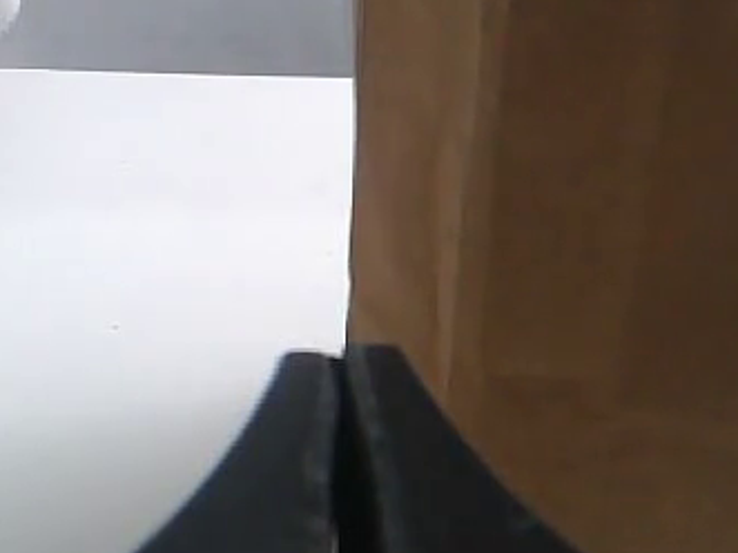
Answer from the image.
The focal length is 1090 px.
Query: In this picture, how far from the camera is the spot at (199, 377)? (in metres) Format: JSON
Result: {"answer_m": 0.429}
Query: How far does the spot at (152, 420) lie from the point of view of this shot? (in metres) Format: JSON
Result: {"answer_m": 0.411}
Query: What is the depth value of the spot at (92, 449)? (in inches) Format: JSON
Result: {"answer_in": 15.7}
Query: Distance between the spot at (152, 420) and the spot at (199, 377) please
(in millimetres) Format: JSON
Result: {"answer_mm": 27}
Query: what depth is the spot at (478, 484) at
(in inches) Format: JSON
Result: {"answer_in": 3.5}
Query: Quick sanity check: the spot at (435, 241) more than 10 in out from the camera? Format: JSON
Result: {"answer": false}
